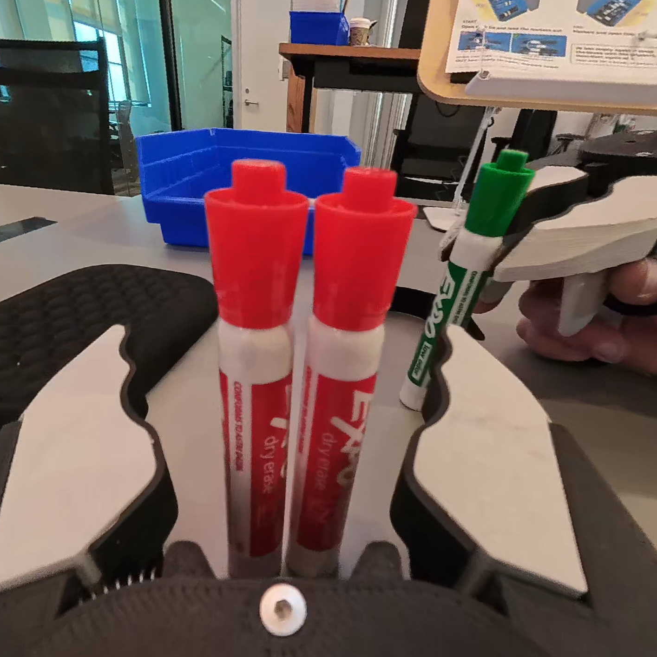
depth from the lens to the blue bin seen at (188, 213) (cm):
37
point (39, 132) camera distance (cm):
102
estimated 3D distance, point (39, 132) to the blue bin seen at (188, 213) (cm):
106
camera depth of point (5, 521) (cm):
5
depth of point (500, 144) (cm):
220
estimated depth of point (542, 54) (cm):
52
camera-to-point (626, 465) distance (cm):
19
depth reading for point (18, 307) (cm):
21
